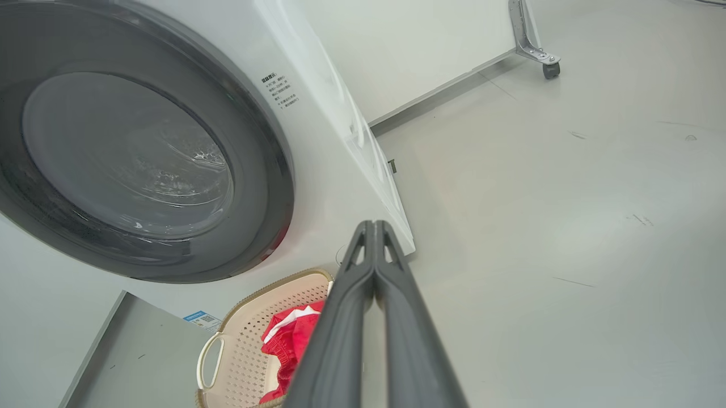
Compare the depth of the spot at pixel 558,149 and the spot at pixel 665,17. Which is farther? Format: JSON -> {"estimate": "spot at pixel 665,17"}
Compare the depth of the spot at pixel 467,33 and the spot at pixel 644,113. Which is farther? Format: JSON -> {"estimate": "spot at pixel 467,33"}
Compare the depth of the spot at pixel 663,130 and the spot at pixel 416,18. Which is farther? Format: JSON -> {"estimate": "spot at pixel 416,18"}
